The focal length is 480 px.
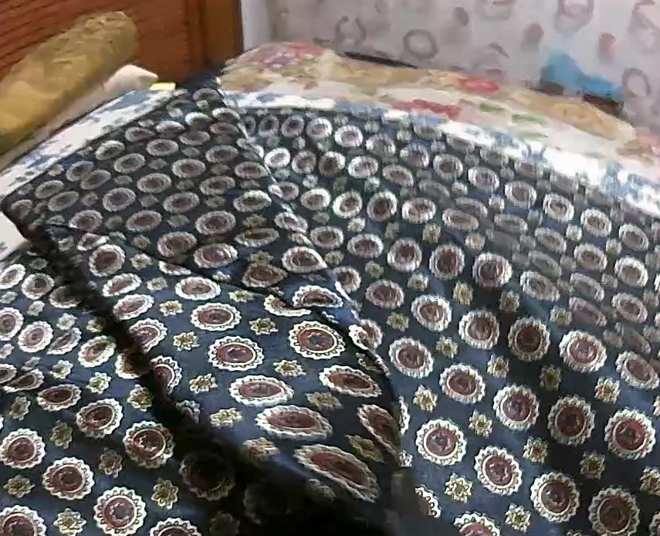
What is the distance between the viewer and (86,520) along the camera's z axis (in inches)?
4.22

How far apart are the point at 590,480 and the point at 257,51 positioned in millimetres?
1559

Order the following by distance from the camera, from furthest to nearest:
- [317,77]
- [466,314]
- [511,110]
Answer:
[317,77] > [511,110] > [466,314]

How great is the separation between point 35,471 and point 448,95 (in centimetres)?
127.5

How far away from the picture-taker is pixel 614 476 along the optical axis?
0.108 meters

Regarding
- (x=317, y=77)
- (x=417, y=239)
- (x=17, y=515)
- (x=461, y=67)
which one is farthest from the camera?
(x=461, y=67)

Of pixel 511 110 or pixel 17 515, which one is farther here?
pixel 511 110

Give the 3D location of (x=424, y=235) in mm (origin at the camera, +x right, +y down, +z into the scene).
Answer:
(40, -14, 200)

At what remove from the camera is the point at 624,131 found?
3.583ft

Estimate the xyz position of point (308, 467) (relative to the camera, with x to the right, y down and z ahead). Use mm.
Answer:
(-6, 47, 106)

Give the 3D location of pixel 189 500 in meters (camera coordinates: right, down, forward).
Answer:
(-0.039, 0.062, 0.114)

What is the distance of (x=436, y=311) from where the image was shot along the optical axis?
170 millimetres

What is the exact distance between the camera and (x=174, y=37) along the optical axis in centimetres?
123.6

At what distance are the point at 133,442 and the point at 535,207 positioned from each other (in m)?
0.200

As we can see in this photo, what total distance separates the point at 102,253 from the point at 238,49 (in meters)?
2.355

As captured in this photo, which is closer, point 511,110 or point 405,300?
point 405,300

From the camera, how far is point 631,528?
96 mm

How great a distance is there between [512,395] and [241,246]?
114 mm

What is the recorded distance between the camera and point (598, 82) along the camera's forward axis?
5.238ft

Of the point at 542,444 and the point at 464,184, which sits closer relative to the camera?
the point at 542,444

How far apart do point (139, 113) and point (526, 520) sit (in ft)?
1.361

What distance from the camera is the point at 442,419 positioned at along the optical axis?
0.135 m

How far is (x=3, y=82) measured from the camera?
1.377ft
